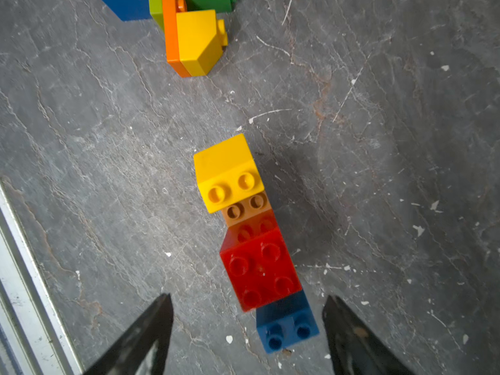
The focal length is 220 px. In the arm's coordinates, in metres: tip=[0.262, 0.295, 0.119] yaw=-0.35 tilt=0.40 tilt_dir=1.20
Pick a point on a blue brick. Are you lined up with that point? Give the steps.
Blue brick: pixel (285, 320)
Spot straight below the gripper: (252, 293)
Offset right in the image ~ 0.017 m
Offset up in the image ~ -0.018 m
Image right, in the arm's axes = (cos(yaw), sin(yaw)) = (cos(-0.35), sin(-0.35)) = (0.939, -0.343)
Image up, in the arm's axes = (-sin(yaw), cos(yaw)) = (0.343, 0.939)
Move = offset right * image right + offset up * image up = 0.017 * (0.939, -0.343) + (-0.018) * (0.343, 0.939) = (0.010, -0.023) m
New position = tip + move = (0.262, 0.295) + (0.010, -0.023) = (0.272, 0.272) m
Length of the move = sqrt(0.010**2 + (-0.023)**2) = 0.025 m
Lined up (within 0.02 m)? 0.025 >= 0.02, so no
